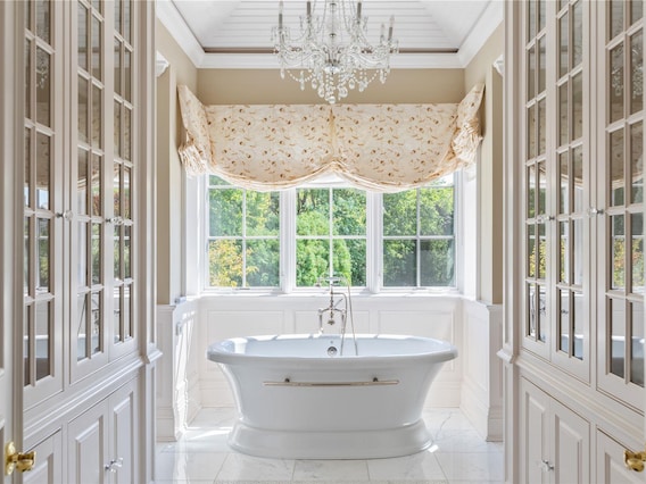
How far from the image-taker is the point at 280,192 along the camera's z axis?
5.53m

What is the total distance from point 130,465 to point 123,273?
0.80 m

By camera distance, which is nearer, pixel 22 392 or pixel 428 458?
pixel 22 392

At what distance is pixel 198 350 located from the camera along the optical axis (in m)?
5.34

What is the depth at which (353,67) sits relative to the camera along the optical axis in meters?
3.99

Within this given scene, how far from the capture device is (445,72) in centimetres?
533

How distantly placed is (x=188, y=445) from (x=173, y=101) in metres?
2.28

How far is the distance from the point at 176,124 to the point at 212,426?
213 cm

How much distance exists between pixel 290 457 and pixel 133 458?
4.65ft

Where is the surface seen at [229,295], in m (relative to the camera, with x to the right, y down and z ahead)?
(-0.73, 0.42, 5.39)

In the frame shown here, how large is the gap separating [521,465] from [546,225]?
1044mm

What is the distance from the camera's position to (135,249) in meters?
2.84

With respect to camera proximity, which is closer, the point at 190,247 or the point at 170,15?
the point at 170,15

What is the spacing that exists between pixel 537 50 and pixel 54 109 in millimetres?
1752

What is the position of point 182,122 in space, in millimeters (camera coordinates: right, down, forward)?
(-989, -845, 4873)

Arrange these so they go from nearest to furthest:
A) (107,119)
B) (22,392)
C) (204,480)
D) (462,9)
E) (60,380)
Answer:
(22,392)
(60,380)
(107,119)
(204,480)
(462,9)

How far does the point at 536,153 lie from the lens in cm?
265

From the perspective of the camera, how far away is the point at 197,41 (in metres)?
5.07

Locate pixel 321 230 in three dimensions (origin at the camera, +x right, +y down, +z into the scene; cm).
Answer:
(-1, -10, 557)

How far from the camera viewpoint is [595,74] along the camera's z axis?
2085 millimetres

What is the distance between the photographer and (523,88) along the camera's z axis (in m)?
2.78

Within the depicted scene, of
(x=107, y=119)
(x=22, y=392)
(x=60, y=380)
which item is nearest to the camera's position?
(x=22, y=392)

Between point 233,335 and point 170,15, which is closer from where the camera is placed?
point 170,15
